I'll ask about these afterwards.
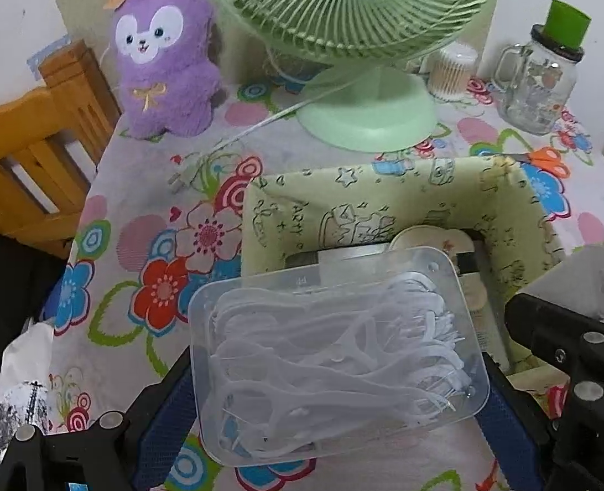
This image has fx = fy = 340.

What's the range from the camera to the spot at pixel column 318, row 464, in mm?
205 mm
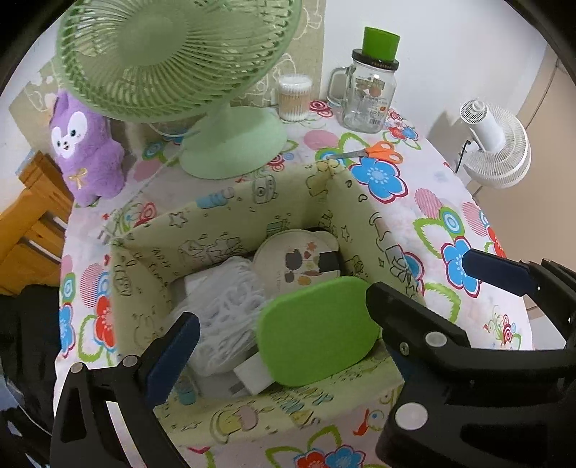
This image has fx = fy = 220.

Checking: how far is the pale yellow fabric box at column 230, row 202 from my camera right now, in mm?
149 mm
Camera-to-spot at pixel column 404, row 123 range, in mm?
351 mm
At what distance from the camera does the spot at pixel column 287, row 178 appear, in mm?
152 mm
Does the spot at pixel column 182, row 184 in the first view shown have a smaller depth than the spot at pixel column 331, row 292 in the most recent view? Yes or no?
no
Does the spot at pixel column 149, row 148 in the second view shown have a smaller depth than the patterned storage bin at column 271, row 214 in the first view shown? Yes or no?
no
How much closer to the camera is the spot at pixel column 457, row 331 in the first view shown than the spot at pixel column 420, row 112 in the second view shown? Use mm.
376 mm
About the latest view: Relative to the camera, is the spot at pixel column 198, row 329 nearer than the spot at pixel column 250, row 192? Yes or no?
yes
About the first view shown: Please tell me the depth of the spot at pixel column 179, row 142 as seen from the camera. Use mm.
390 mm
